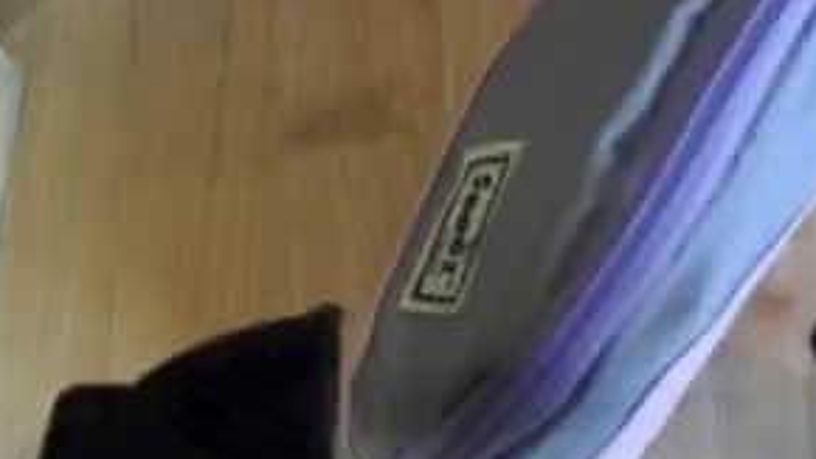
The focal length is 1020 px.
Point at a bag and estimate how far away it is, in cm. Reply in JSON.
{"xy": [685, 80], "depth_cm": 17.9}
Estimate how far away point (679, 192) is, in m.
0.176
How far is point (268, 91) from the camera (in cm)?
29.6
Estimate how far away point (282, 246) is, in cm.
28.5
